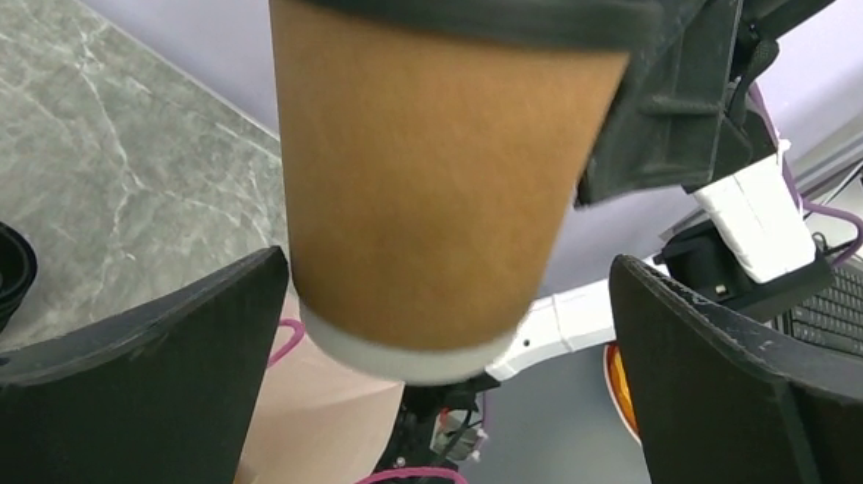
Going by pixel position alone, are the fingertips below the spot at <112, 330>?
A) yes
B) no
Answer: B
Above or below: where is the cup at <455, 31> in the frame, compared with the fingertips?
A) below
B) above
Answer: B
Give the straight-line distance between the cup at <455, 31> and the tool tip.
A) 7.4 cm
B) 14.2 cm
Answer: A
